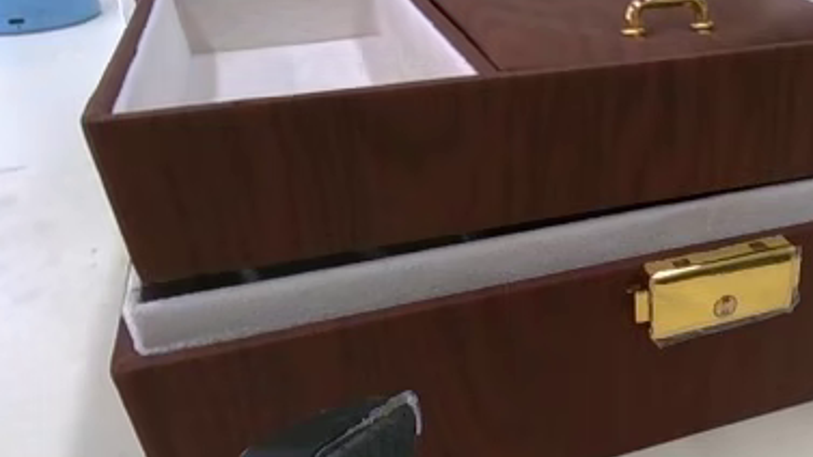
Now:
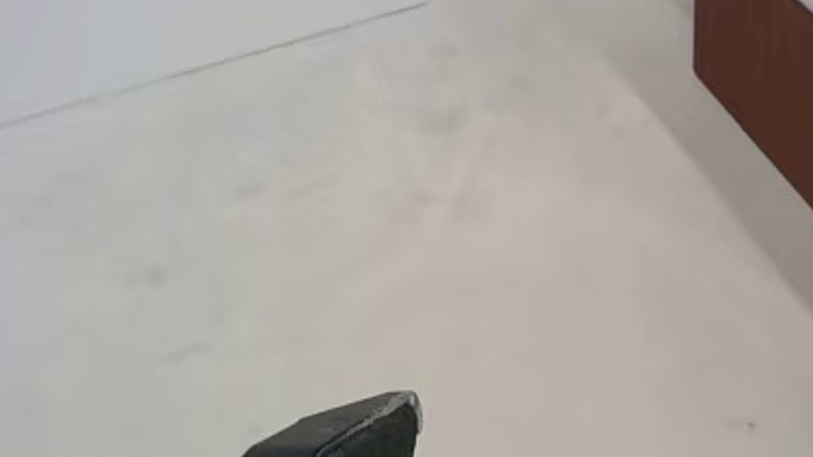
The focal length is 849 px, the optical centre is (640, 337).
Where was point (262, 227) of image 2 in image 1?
out of view
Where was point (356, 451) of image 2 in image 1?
on the gripper
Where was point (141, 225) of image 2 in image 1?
out of view
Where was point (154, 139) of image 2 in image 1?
out of view
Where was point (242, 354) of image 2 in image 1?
out of view
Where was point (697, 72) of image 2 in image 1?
hidden
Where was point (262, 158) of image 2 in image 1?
out of view
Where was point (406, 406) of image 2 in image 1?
on the gripper
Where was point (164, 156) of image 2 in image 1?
out of view
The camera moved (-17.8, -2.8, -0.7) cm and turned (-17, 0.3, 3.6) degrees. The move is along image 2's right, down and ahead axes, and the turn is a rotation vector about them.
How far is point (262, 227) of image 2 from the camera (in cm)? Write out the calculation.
In image 1: out of view, so can't triangulate
Estimated depth ≈ 24.2 cm
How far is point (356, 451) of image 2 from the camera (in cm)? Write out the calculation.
In image 1: it moves with the camera, so can't triangulate
Estimated depth ≈ 8.1 cm
